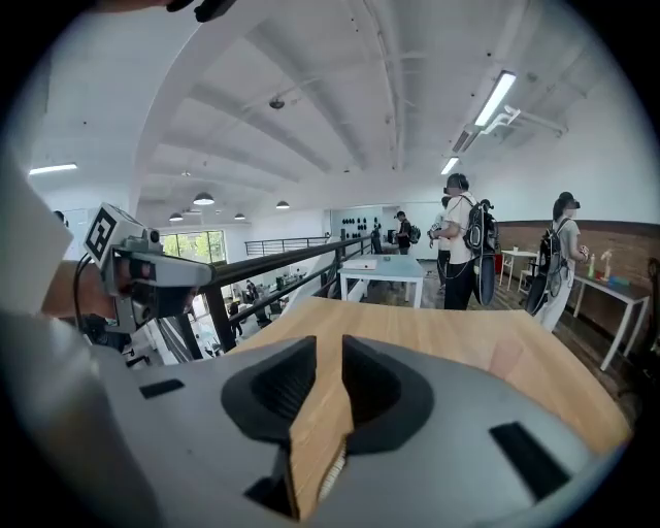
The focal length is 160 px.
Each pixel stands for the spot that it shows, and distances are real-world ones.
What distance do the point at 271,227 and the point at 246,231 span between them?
1.323 m

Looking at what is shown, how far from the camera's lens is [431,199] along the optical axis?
4.639 metres

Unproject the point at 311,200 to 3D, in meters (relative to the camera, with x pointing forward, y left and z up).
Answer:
(6.424, 0.751, 2.621)

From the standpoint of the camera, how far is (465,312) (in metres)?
0.559

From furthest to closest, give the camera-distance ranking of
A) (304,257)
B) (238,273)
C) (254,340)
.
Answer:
1. (304,257)
2. (238,273)
3. (254,340)

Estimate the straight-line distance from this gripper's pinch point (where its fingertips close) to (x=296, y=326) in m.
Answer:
0.569

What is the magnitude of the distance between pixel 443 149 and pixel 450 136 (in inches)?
26.25

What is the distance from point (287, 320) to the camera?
667 millimetres

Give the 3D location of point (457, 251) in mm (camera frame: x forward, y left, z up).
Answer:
(1143, -1126, 90)

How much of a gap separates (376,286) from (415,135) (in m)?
3.738

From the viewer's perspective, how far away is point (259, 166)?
4391mm

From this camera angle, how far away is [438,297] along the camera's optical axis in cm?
231.5

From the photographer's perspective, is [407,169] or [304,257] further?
[407,169]

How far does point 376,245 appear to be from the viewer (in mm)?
2969

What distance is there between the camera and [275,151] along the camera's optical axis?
388.3 centimetres

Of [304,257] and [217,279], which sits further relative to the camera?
[304,257]

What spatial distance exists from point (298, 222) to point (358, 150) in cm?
372.5

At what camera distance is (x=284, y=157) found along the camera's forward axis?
4.326 m

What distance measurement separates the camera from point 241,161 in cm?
380.7

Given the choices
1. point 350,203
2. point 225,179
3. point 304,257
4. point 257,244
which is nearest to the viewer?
point 304,257

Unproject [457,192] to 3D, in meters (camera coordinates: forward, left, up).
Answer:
(1.128, -1.181, 0.638)

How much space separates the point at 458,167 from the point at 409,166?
5.446ft

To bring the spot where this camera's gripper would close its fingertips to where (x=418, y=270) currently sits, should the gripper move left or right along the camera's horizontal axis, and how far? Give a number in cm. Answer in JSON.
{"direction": "right", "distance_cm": 84.8}

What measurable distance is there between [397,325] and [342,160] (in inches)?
225.80

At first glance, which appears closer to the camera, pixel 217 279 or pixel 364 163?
pixel 217 279

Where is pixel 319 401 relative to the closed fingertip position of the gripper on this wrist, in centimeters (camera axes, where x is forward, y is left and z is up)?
(17.8, 1.6, -26.8)

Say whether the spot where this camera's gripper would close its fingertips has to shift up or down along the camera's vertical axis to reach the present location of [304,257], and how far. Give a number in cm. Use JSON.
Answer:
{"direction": "up", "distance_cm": 8.2}
